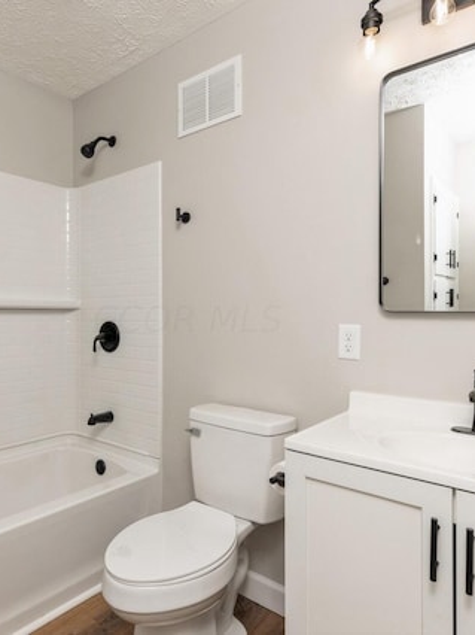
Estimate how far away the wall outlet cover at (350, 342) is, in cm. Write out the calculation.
Opposite edges: (349, 323), (349, 360)
True size ~ 13.1 cm
Size in pixels = 360 - 323 = 37 px
Focal length ~ 430 px
Depth = focal length * true size / size in pixels = 430 * 13.1 / 37 = 152.2 cm
